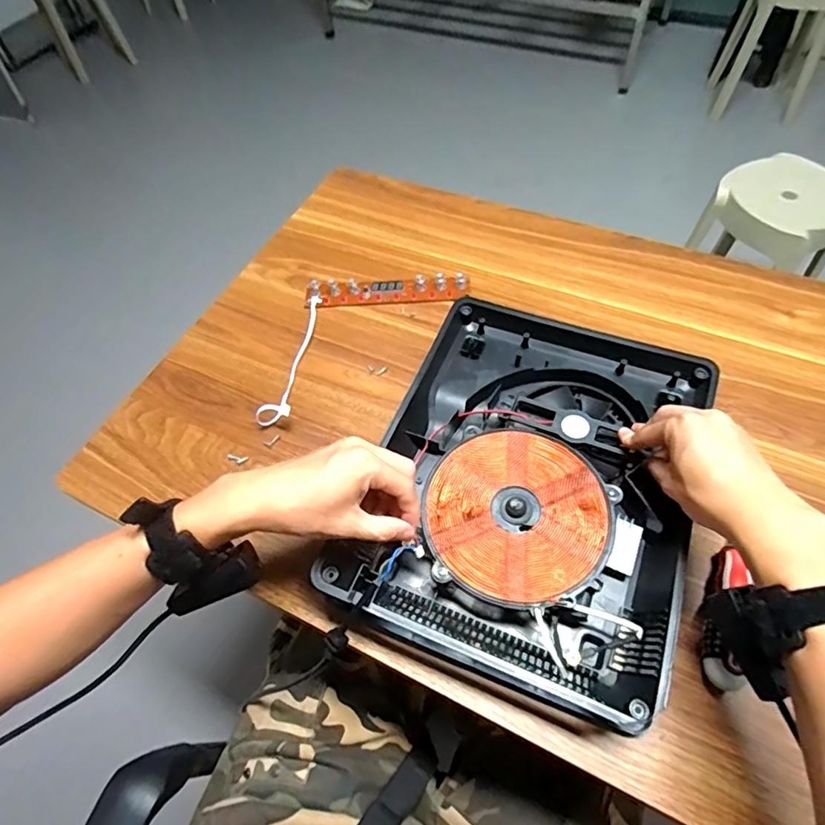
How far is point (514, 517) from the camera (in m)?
0.47
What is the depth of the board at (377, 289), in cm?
68.1
